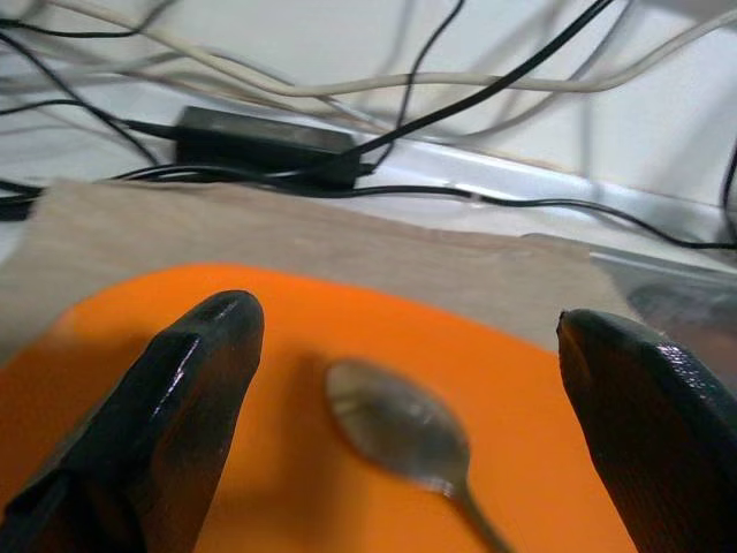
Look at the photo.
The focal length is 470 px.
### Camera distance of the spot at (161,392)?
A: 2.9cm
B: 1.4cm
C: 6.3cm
C

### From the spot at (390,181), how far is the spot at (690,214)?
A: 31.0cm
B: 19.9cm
A

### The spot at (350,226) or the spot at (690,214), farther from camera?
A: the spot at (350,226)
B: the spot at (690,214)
B

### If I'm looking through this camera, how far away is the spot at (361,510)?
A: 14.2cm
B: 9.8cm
A

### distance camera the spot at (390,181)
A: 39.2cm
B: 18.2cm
A

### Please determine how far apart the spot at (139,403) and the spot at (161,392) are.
0.3cm

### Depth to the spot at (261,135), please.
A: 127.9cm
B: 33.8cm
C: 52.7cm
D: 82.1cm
B

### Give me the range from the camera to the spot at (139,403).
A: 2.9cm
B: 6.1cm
B

